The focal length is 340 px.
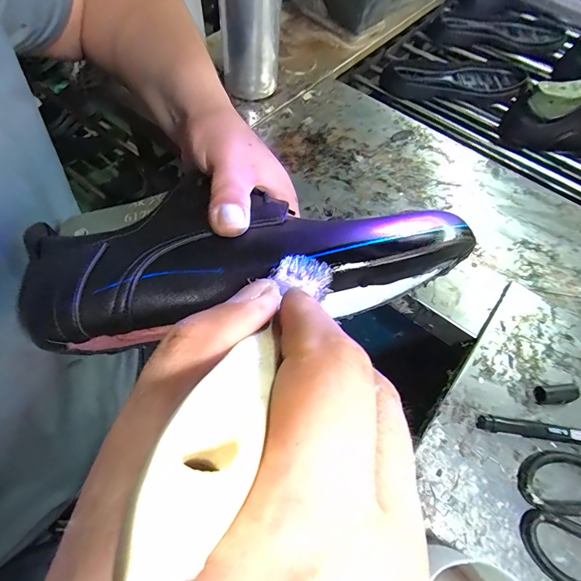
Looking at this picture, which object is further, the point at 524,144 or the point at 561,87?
the point at 524,144

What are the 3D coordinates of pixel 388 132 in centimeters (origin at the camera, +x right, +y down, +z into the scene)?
(15.3, -24.8, 56.2)

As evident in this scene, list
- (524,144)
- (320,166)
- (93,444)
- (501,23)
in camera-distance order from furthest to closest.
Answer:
1. (501,23)
2. (524,144)
3. (320,166)
4. (93,444)

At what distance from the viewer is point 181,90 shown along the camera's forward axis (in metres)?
0.25

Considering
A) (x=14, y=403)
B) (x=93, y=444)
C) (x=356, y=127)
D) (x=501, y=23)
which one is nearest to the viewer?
(x=14, y=403)

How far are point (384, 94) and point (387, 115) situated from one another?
0.18m

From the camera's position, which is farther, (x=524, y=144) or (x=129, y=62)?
(x=524, y=144)

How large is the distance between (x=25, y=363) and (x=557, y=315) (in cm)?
52.9

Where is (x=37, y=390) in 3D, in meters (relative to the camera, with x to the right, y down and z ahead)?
(-0.200, 0.079, 0.256)

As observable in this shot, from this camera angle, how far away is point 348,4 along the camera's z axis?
687 millimetres

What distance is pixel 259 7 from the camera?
0.49 metres

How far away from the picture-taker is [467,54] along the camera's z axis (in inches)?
31.90

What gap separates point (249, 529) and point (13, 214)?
0.27 metres

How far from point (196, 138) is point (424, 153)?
429 mm

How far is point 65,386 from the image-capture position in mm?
281

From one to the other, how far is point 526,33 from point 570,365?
79.3 cm

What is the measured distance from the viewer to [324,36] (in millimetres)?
704

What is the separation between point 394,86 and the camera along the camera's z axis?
0.73 m

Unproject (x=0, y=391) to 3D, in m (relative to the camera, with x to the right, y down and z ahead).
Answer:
(-0.203, 0.071, 0.226)

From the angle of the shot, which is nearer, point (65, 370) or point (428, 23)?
point (65, 370)

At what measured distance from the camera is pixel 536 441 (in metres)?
0.33

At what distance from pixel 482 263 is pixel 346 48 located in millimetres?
509

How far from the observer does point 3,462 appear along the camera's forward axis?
0.23m
